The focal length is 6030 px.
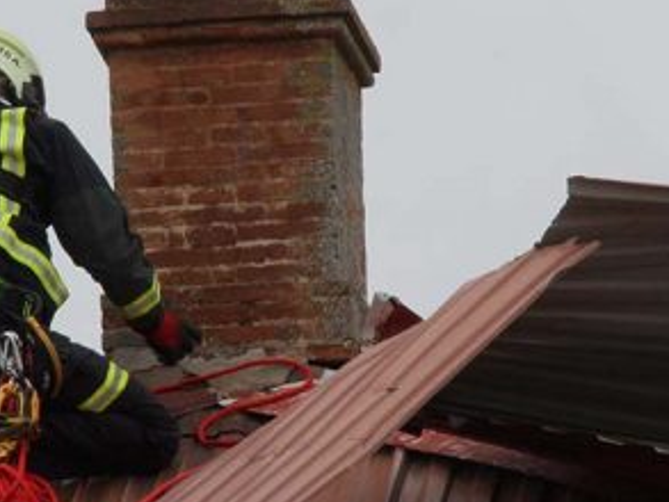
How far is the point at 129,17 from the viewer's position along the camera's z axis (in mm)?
18317

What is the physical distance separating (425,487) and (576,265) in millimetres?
1615

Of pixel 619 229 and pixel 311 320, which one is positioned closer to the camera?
pixel 619 229

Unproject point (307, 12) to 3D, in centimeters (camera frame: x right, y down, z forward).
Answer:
(-8, -72, 1822)

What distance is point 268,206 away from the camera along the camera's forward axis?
18.1 meters

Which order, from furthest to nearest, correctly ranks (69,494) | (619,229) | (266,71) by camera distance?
1. (266,71)
2. (69,494)
3. (619,229)

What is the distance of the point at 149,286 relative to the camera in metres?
15.9

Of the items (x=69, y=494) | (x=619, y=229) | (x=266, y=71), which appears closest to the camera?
(x=619, y=229)

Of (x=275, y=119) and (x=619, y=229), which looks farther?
(x=275, y=119)

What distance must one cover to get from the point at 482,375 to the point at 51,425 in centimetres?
204

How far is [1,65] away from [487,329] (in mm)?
4504

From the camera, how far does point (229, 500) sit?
1234 centimetres

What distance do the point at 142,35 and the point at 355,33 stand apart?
0.69 metres

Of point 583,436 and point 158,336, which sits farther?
point 158,336

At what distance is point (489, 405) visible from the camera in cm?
1392

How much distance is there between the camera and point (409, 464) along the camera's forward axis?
1451 centimetres

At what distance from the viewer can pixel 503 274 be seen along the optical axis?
12.8 metres

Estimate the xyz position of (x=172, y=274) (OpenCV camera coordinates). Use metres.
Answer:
(-0.49, 0.07, 18.15)

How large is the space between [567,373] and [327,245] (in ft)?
14.1

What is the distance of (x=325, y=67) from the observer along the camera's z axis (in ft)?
59.7

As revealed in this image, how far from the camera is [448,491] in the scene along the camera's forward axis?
14.2 metres

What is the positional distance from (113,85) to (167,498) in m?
5.26

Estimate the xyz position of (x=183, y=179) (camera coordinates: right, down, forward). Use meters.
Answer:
(-0.46, -0.22, 18.23)
